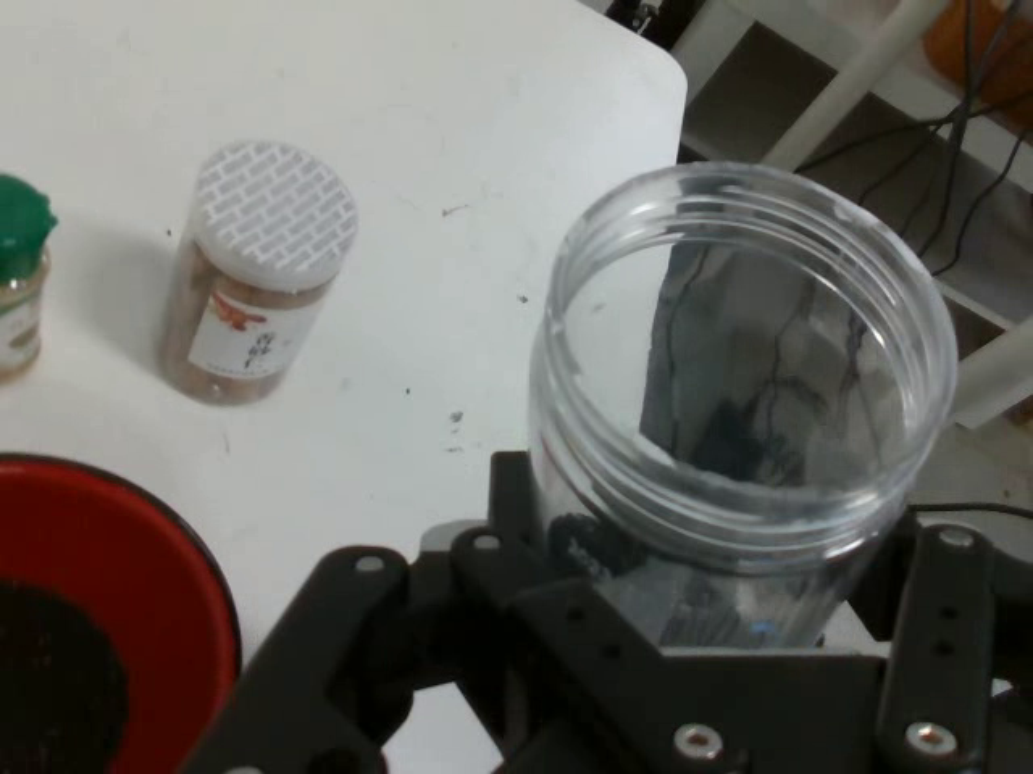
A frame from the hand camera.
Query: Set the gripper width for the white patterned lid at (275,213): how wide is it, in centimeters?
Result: 6.1 centimetres
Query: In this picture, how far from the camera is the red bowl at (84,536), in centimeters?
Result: 37.6 centimetres
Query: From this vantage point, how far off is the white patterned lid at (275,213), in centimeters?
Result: 38.7 centimetres
